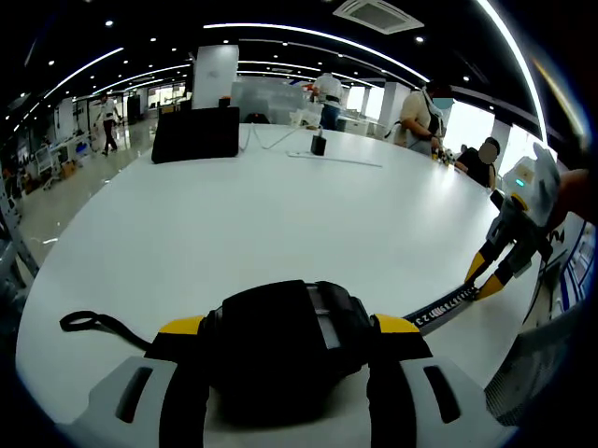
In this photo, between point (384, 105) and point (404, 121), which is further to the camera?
point (384, 105)

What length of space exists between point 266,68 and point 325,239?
676.2cm

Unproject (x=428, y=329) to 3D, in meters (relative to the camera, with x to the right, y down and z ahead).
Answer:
(0.133, 0.103, 0.145)

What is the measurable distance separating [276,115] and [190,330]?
123.7 centimetres

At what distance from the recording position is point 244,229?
0.243m

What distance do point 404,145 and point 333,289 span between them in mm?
1622

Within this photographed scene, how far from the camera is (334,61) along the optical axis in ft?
14.040

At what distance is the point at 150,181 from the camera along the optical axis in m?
0.323

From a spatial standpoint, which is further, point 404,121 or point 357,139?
point 404,121

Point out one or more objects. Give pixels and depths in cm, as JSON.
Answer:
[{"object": "black tape measure case", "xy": [280, 350], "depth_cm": 6.1}]

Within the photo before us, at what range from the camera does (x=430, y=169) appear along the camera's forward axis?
783 millimetres

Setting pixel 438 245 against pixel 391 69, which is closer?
pixel 438 245

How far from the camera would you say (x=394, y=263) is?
0.741 ft

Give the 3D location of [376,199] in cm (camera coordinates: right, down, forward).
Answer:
(16.0, -5.6, 36.8)

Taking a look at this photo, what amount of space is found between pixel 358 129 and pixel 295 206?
3.505 m

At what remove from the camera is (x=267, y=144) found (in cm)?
59.4

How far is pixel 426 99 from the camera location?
3.574ft

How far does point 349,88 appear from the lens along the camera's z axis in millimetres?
5012
